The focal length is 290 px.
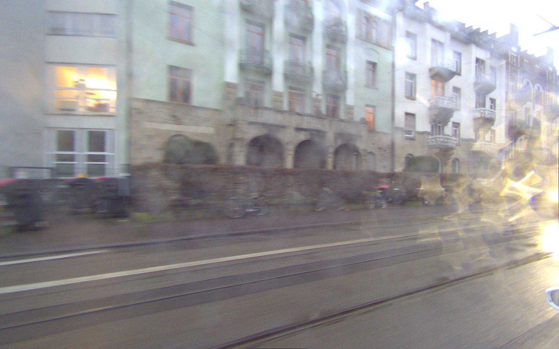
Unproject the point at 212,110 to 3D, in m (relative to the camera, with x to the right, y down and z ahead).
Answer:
(-4.05, -3.69, 16.71)

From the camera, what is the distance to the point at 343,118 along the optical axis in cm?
1907

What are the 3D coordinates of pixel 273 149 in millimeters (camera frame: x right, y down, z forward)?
(-520, -1631, 18268)

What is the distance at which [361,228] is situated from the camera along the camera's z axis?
29.9ft

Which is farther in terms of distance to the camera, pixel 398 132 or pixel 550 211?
pixel 398 132

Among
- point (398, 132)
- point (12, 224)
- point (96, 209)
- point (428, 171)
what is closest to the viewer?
point (12, 224)

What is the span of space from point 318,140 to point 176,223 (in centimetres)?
1083

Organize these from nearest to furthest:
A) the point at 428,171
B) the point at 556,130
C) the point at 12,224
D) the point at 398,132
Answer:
the point at 12,224 → the point at 428,171 → the point at 398,132 → the point at 556,130

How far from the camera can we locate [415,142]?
26.4m

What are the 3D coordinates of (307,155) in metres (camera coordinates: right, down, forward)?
(1.76, -1.42, 19.64)

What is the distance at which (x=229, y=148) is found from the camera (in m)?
16.8

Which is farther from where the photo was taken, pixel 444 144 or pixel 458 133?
pixel 458 133

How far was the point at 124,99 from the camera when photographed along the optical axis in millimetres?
14450

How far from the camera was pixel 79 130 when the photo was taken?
17.2 m

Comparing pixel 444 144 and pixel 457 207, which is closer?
pixel 457 207

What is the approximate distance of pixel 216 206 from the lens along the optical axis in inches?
427

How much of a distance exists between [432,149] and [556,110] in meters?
30.6

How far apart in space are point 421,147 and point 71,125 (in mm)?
27122

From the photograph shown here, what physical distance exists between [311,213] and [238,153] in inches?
225

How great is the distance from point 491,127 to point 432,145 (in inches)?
533

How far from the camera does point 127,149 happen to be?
572 inches

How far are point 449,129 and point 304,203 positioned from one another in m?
23.8

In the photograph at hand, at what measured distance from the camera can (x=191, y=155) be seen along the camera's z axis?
11.7 metres
